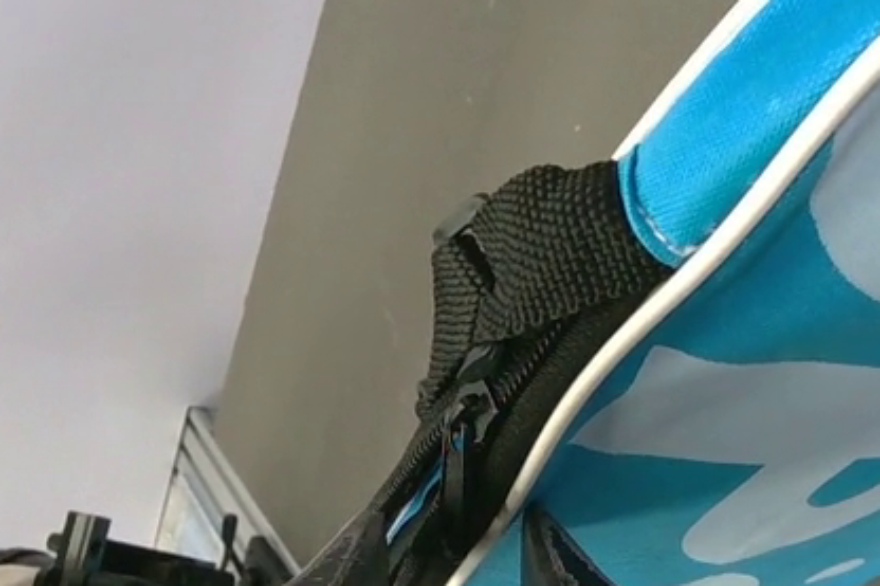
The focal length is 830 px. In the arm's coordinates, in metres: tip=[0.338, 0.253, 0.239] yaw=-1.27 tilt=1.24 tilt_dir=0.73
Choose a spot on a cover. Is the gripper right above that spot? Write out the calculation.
Cover: at (857, 386)
Spot straight below the gripper: (455, 525)
Gap right in the picture ≈ 0.053 m
Gap up in the picture ≈ 0.023 m
Picture right, in the arm's axes = (cos(yaw), sin(yaw)) = (cos(-1.27), sin(-1.27)) = (0.296, -0.955)
Picture up, in the arm's axes = (-sin(yaw), cos(yaw)) = (0.955, 0.296)
Move = gap right · picture right + gap up · picture up = 0.053 · (0.296, -0.955) + 0.023 · (0.955, 0.296) = (0.038, -0.044) m
New position = tip + move = (0.338, 0.253) + (0.038, -0.044) = (0.376, 0.209) m
Distance to move = √(0.038² + (-0.044)²) = 0.058 m
Lined up (within 0.02 m)? 0.058 ≥ 0.02, so no
